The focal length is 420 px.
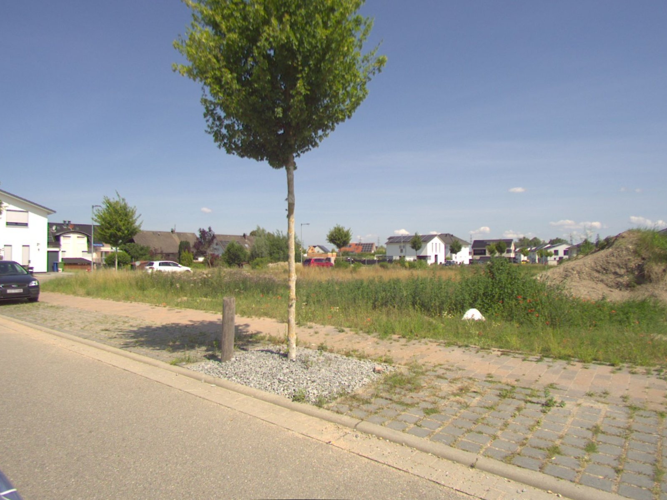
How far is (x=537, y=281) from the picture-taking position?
10.5 m

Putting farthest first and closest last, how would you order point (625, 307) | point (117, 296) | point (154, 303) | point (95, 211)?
point (95, 211)
point (117, 296)
point (154, 303)
point (625, 307)

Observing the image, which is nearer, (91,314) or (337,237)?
(91,314)

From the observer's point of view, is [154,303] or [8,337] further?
[154,303]

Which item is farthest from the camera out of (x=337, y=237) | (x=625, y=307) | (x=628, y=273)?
(x=337, y=237)

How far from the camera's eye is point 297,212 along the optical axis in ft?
17.7

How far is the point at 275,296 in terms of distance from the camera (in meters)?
15.0

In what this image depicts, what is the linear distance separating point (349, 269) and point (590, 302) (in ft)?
137

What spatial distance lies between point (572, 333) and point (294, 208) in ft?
18.3

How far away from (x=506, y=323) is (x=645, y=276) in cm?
443

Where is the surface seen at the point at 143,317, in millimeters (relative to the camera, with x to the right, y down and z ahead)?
(-4699, 1628, 9971)

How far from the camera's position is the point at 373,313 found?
30.5ft

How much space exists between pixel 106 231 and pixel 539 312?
101 feet

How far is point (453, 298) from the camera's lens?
938 centimetres

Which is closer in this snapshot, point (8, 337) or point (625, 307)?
point (8, 337)

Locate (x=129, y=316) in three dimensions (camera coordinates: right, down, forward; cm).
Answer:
(-521, 165, 1024)

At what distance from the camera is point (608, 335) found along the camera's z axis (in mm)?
7071

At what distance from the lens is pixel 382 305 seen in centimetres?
967

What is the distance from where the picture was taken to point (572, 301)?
8.37m

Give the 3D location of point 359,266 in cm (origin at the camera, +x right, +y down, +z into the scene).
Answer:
(294, 193, 4897)

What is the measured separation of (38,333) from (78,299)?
7.54 meters

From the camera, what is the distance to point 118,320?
966 cm

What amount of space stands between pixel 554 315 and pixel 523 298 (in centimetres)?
65
